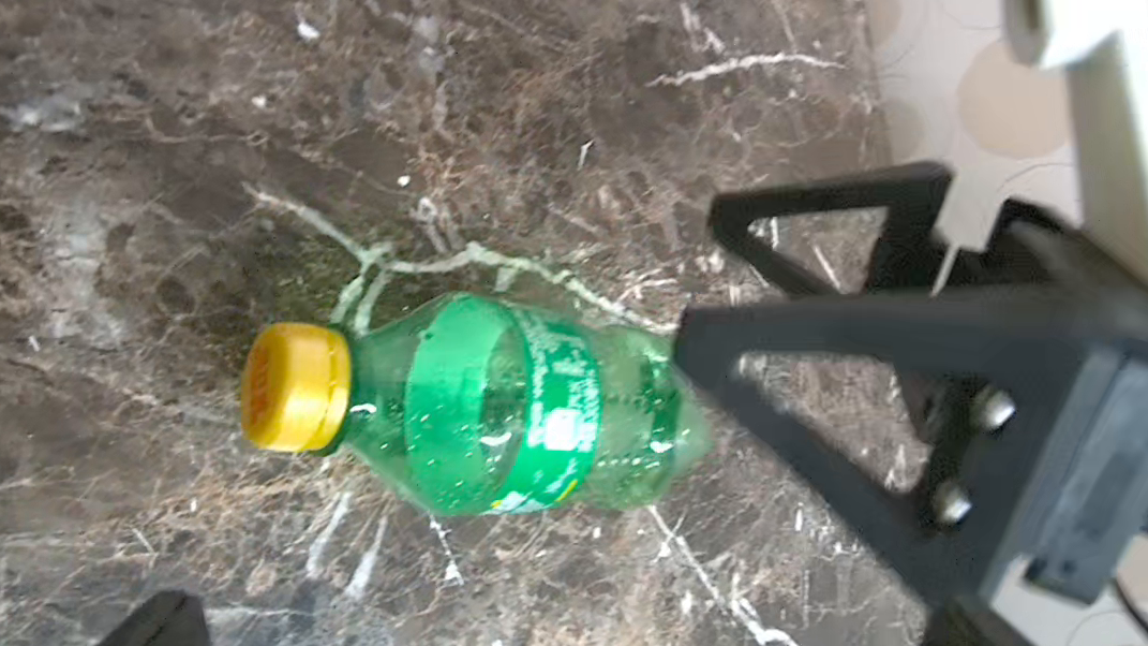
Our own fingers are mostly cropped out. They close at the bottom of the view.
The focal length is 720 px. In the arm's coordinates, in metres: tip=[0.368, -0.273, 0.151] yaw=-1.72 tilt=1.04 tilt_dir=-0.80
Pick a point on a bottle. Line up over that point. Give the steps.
Bottle: at (498, 406)
Going straight down, the gripper lands at: (165, 556)
Offset right in the image ≈ 0.046 m
Offset up in the image ≈ 0.033 m
Image right, in the arm's axes = (cos(yaw), sin(yaw)) = (cos(-1.72), sin(-1.72)) = (-0.149, -0.989)
Image up, in the arm's axes = (-sin(yaw), cos(yaw)) = (0.989, -0.149)
Move = offset right × image right + offset up × image up = 0.046 × (-0.149, -0.989) + 0.033 × (0.989, -0.149) = (0.026, -0.050) m
Target = tip + move = (0.368, -0.273) + (0.026, -0.050) = (0.394, -0.323) m
Length of the move = √(0.026² + (-0.050)²) = 0.056 m
Lined up already (within 0.02 m)? 0.056 ≥ 0.02, so no
